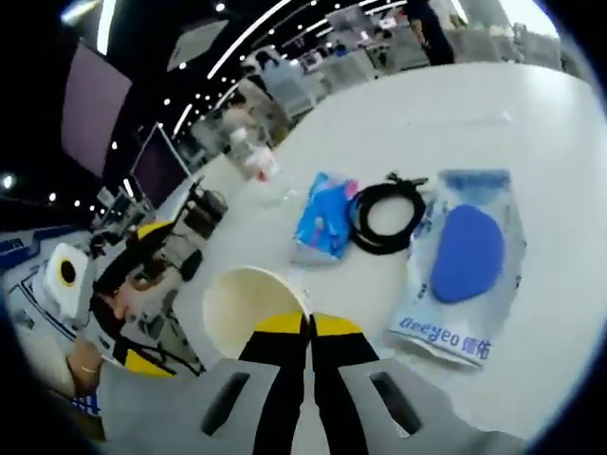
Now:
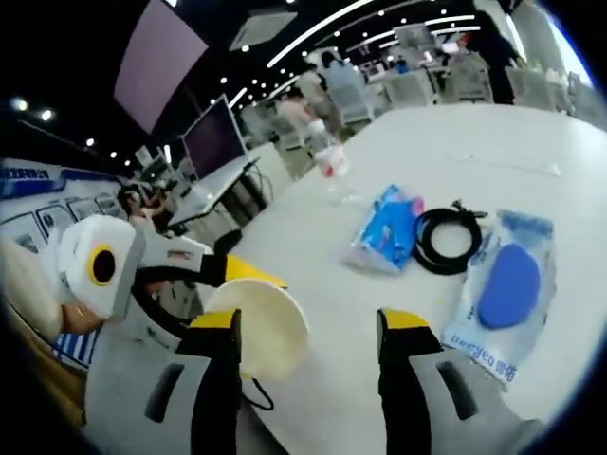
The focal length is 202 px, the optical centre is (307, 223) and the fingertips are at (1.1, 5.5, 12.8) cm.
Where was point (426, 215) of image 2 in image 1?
[360, 196]
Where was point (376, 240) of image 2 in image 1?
[308, 234]
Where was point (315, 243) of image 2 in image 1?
[261, 247]
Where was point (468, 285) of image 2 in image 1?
[414, 261]
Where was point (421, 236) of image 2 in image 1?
[358, 219]
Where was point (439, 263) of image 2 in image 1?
[380, 242]
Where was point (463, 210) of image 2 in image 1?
[400, 181]
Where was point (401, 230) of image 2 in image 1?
[335, 218]
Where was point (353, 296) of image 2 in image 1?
[298, 293]
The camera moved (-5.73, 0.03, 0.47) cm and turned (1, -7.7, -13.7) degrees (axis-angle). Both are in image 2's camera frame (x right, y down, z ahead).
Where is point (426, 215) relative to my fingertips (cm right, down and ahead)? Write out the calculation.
Match in image 1: (360, 196)
Lens distortion: too large to triangulate
Depth ≈ 25.4 cm
Right of the camera ≈ 17.1 cm
Down from the camera ≈ -1.1 cm
From the fingertips = (right, down, depth) - fingertips = (17.1, -1.1, 25.4) - (1.1, 5.5, 12.8) = (16.0, -6.6, 12.6) cm
Would closing now pinch that exact spot? no
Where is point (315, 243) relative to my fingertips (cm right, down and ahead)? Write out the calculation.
Match in image 1: (261, 247)
Lens distortion: small
Without the rotation = (261, 247) rotated by (-1, 7.7, 13.7) degrees = (284, 242)
Shift in x = 284 - 315 = -31 px
Pixels from centre = 284 - 307 = -23 px
Depth = (focal length × move right - pixels from centre × move ahead) / shift = (202 × (-5.73) - (-23) × 0.47) / (-31) = (-1157.46 - (-10.81)) / (-31) = -1146.65 / (-31) = 37.0 cm
Right of the camera = (x - centre x) × depth / focal length = (315 - 307) × 37.0 / 202 = 1.5 cm
Down from the camera = (y - centre y) × depth / focal length = (243 - 223) × 37.0 / 202 = 3.7 cm
From the fingertips = (right, down, depth) - fingertips = (1.5, 3.7, 37.0) - (1.1, 5.5, 12.8) = (0.4, -1.8, 24.2) cm
Would closing now pinch that exact spot? no
